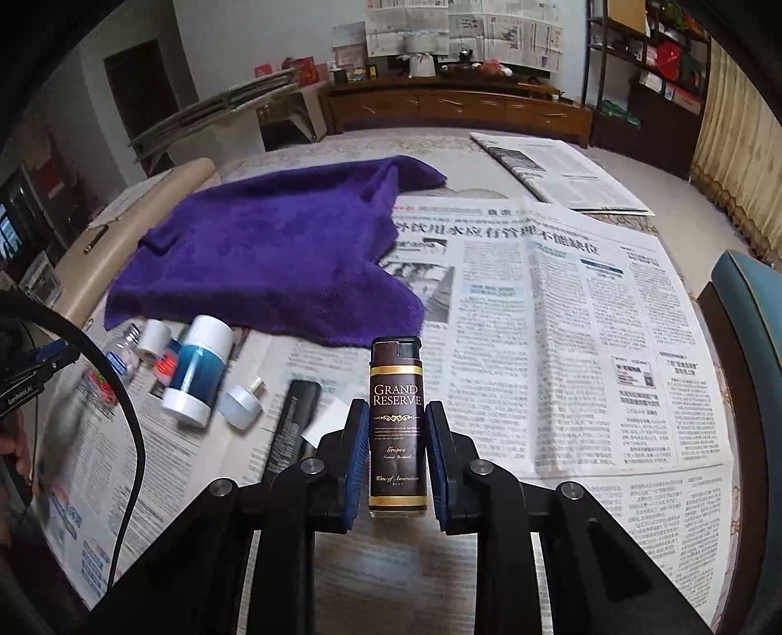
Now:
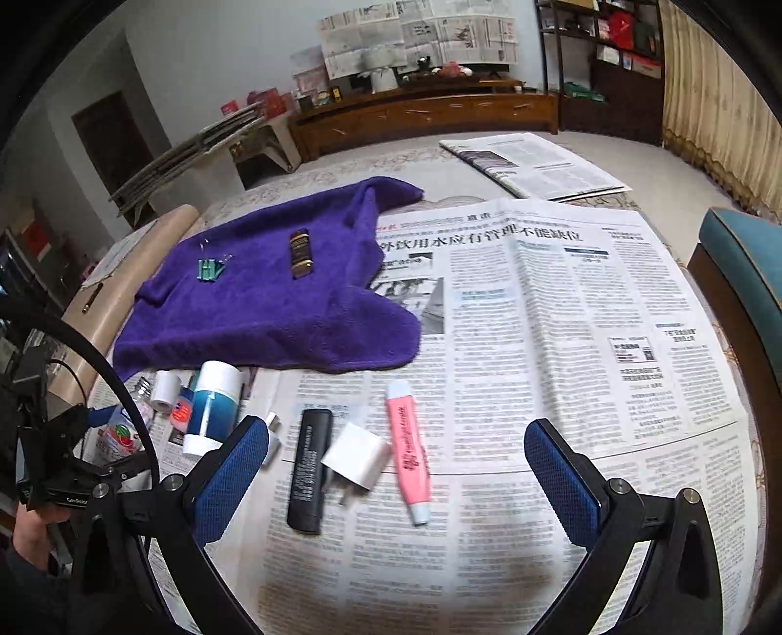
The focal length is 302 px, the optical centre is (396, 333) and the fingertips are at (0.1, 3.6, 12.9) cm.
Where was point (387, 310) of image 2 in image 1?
[393, 289]
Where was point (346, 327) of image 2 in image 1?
[348, 300]
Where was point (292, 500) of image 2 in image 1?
[266, 471]
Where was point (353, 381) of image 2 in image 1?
[346, 357]
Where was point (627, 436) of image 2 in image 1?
[616, 459]
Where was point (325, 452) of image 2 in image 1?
[307, 426]
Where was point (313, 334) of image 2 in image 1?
[312, 303]
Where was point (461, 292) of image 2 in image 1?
[470, 284]
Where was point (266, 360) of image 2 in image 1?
[260, 323]
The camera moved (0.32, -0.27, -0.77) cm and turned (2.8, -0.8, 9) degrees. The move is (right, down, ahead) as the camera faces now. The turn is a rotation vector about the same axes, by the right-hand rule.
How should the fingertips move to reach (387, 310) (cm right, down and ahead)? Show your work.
Same point in image 1: (393, 289)
Lens distortion: small
Without the rotation = (393, 289) rotated by (-2.8, 0.8, -9) degrees = (392, 305)
Disparity in x = 392 - 387 = 5 px, too small to triangulate
Depth: about 20.7 cm
Right of the camera = (x - centre x) * depth / focal length = (387 - 396) * 20.7 / 302 = -0.6 cm
Down from the camera = (y - centre y) * depth / focal length = (310 - 333) * 20.7 / 302 = -1.6 cm
From the fingertips = (right, down, depth) - fingertips = (-0.6, -1.6, 20.7) - (0.1, 3.6, 12.9) = (-0.7, -5.2, 7.8) cm
Between the fingers? no
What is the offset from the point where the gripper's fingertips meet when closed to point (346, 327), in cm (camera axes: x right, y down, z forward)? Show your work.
Same point in image 1: (348, 300)
Lens distortion: small
Without the rotation = (348, 300) rotated by (-2.8, 0.8, -9) degrees = (349, 322)
Disparity in y = 322 - 327 = -5 px, too small to triangulate
Depth: about 19.8 cm
Right of the camera = (x - centre x) * depth / focal length = (346 - 396) * 19.8 / 302 = -3.3 cm
Down from the camera = (y - centre y) * depth / focal length = (327 - 333) * 19.8 / 302 = -0.4 cm
From the fingertips = (right, down, depth) - fingertips = (-3.3, -0.4, 19.8) - (0.1, 3.6, 12.9) = (-3.4, -4.0, 6.9) cm
Between the fingers? no
